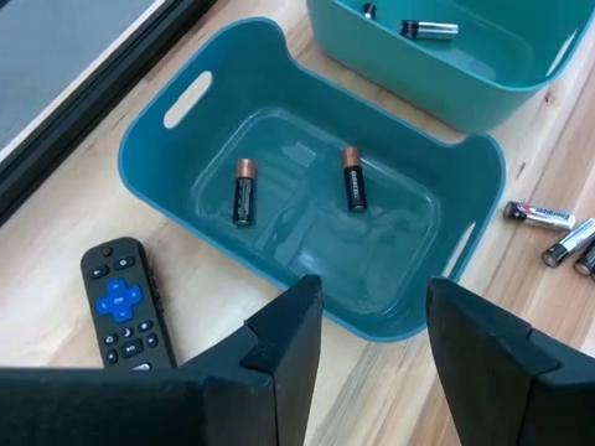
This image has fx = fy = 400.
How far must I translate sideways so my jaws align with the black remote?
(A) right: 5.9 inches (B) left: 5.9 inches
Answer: (B)
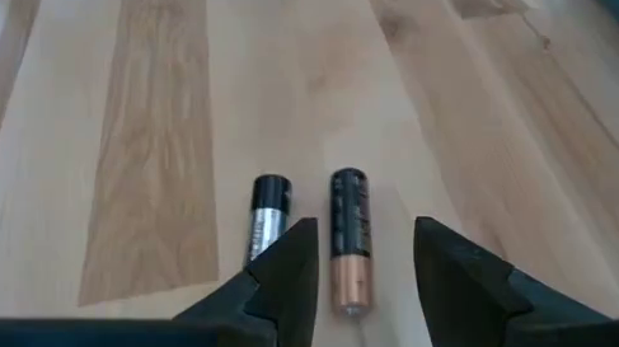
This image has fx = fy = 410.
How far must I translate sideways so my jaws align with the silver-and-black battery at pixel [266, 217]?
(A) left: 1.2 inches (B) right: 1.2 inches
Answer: (A)
